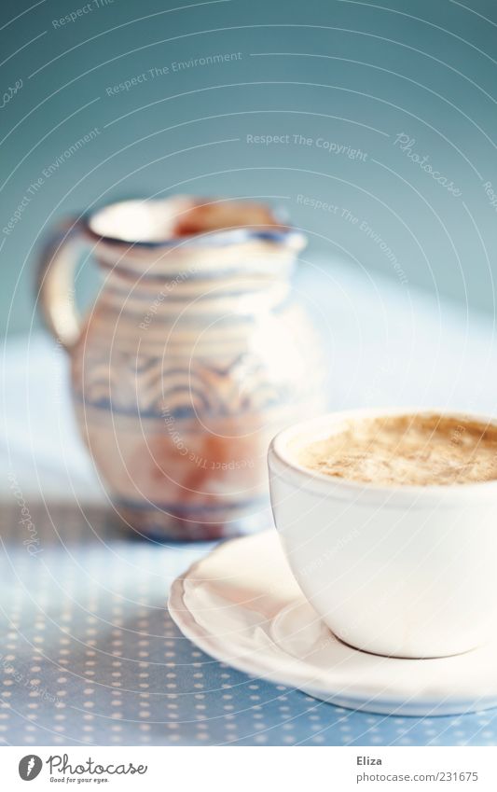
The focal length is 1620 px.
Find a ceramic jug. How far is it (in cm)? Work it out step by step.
Pixel: (184, 356)
Endpoints: (167, 200), (203, 538)
Size in pixels = √((203 − 167)² + (538 − 200)²) = 340 px
Real size ≈ 12.5 cm
Depth = focal length × real size ÷ size in pixels = 1620 × 12.5 ÷ 340 = 59.6 cm
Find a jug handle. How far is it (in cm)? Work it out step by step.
Pixel: (61, 283)
Endpoints: (64, 348), (66, 221)
Size in pixels = √((66 − 64)² + (348 − 221)²) = 127 px
Real size ≈ 4.8 cm
Depth = focal length × real size ÷ size in pixels = 1620 × 4.8 ÷ 127 = 61.2 cm
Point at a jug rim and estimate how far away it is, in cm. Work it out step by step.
Pixel: (193, 237)
Endpoints: (81, 220), (303, 233)
Size in pixels = √((303 − 81)² + (233 − 220)²) = 222 px
Real size ≈ 8.1 cm
Depth = focal length × real size ÷ size in pixels = 1620 × 8.1 ÷ 222 = 59.1 cm
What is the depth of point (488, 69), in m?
0.795
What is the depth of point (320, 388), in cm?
61.9
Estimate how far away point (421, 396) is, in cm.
71.7
